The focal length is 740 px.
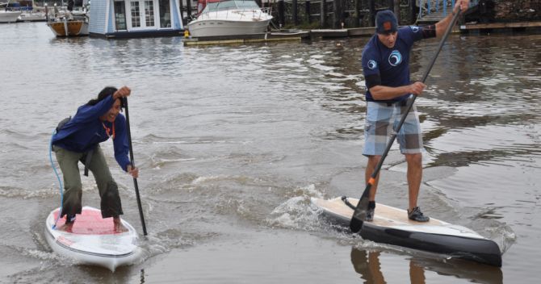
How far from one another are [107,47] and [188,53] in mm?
7453

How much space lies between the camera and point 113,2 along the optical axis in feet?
142

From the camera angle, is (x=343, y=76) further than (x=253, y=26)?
No

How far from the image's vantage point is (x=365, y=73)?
6742 mm

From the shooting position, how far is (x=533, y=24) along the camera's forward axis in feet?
101

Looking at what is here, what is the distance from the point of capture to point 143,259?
677 cm

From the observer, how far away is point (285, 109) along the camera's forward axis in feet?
50.8

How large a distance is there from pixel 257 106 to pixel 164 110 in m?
2.07

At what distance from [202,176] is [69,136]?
356 centimetres

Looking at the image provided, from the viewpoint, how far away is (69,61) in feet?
98.2

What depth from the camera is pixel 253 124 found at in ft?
45.8

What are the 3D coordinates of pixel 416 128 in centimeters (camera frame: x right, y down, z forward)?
(133, -12, 681)

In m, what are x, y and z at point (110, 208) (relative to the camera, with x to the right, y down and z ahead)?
(-1.54, 0.64, 7.14)

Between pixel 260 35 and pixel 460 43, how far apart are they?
1100cm

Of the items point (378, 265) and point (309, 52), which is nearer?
point (378, 265)

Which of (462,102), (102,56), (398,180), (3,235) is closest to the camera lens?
(3,235)

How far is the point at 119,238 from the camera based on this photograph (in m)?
6.94

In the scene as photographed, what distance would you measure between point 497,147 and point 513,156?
24.5 inches

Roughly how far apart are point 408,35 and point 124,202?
4.27 metres

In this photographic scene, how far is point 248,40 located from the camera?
36.2 meters

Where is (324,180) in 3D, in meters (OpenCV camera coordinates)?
(0.71, 0.51, 9.84)

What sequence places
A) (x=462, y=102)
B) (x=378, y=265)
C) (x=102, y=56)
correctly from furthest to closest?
(x=102, y=56) → (x=462, y=102) → (x=378, y=265)

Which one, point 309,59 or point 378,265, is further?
point 309,59
